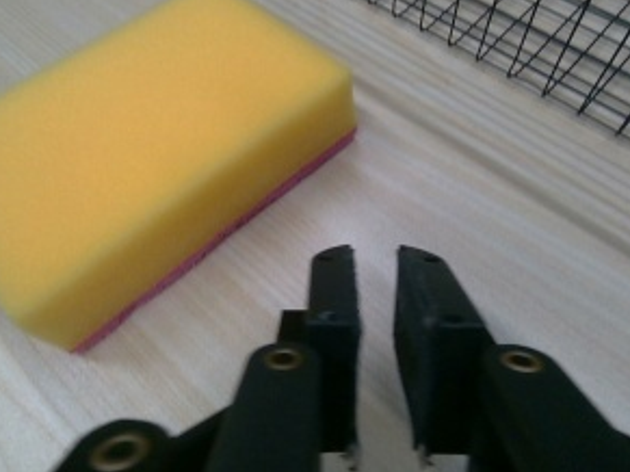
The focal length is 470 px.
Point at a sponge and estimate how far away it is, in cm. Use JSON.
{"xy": [128, 161], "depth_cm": 12.2}
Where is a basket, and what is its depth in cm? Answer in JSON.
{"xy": [624, 76], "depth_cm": 16.5}
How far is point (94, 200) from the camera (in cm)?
11.7
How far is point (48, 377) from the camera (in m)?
0.13
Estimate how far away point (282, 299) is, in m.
0.13
